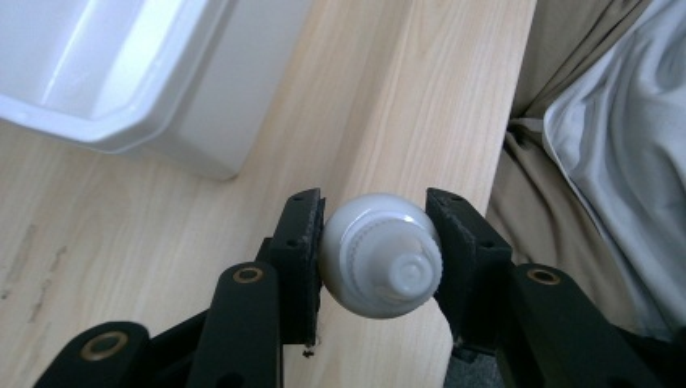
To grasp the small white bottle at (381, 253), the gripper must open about 2.9 cm.
